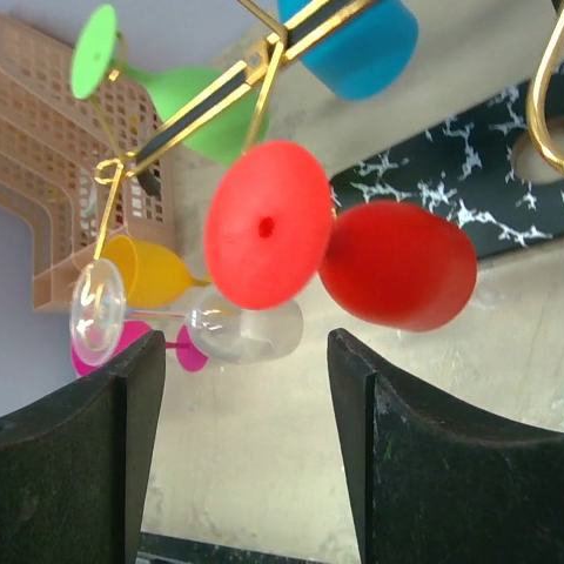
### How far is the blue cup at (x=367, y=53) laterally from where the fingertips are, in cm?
Right by 8.8 cm

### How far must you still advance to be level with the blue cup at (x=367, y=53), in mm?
264 mm

